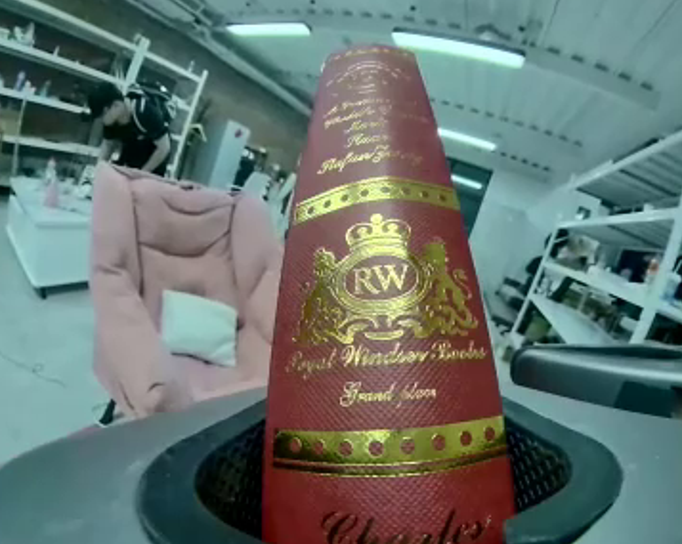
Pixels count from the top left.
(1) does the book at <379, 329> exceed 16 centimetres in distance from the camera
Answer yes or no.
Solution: No.
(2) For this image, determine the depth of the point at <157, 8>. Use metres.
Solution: 2.497 metres.
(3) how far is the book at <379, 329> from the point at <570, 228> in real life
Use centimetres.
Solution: 302.5 centimetres.
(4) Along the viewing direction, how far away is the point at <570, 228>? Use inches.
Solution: 86.3 inches.
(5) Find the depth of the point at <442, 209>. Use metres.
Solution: 0.091 metres.
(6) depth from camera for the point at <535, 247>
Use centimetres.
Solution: 483.7 centimetres.
